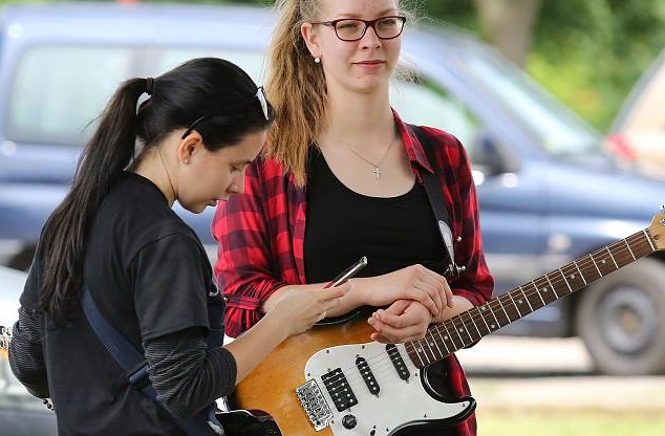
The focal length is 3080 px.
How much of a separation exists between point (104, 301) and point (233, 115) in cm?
47

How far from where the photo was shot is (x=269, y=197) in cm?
708

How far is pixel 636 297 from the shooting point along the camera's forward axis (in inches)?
698

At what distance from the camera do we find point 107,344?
563 centimetres

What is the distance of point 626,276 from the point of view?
17662mm

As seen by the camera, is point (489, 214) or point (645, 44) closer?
point (489, 214)

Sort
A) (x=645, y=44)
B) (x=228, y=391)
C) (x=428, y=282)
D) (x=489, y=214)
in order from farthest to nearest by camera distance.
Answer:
(x=645, y=44)
(x=489, y=214)
(x=428, y=282)
(x=228, y=391)

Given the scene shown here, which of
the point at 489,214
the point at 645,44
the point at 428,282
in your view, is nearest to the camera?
the point at 428,282

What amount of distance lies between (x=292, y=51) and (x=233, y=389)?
1.37 metres

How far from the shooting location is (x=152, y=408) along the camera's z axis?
223 inches

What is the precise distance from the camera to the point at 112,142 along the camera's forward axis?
19.1 feet

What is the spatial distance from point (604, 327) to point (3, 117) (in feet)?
12.8

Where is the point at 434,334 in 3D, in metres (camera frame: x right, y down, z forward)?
(0.23, 0.27, 7.00)

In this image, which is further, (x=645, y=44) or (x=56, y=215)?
(x=645, y=44)

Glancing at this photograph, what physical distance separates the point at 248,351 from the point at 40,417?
139 inches

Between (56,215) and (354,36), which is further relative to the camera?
(354,36)

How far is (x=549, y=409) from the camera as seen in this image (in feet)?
48.3

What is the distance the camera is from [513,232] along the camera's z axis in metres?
17.8

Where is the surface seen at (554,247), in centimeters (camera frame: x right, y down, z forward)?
(128, 17, 1776)

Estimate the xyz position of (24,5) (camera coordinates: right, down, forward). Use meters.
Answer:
(-1.94, -1.34, 19.40)

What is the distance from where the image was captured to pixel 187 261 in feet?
18.1

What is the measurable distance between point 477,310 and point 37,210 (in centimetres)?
1135

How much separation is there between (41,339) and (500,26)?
30.6 metres
